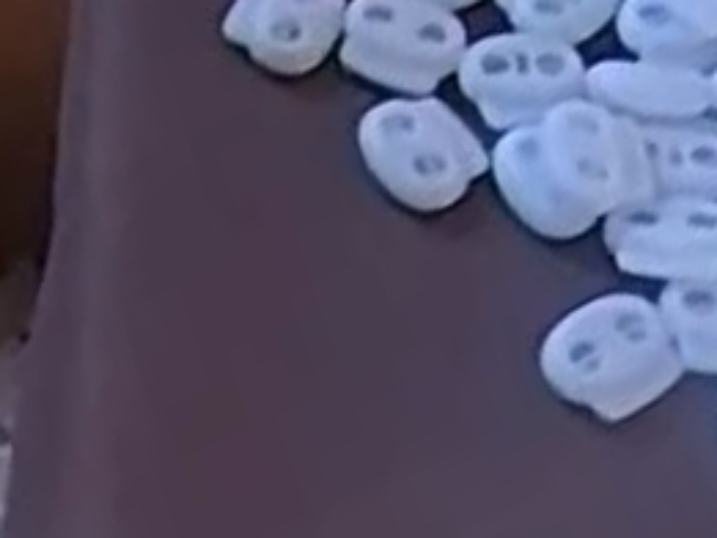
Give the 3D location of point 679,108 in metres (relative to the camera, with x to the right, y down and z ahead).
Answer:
(0.057, -0.029, 0.374)

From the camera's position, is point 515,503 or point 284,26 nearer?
point 515,503

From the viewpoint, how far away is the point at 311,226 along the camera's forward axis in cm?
36.6

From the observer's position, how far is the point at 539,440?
342mm

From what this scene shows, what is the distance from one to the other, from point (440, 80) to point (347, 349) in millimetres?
55

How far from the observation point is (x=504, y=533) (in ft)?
1.098

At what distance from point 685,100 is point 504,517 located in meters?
0.087

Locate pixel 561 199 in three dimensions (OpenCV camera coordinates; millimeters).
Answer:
(35, -12, 359)

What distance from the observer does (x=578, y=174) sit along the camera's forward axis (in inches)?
14.06

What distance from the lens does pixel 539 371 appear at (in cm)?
34.6

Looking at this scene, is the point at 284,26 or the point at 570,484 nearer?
the point at 570,484

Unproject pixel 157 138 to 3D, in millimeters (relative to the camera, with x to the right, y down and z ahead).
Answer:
(-37, -24, 377)

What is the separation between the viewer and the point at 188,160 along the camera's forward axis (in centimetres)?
37.5

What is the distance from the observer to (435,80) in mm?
376

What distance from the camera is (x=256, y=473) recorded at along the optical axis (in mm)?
346

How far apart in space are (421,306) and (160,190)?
53 mm

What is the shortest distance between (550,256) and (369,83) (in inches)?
1.84

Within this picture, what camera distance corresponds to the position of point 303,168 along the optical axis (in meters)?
0.371

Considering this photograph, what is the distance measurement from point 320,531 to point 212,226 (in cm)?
6.2
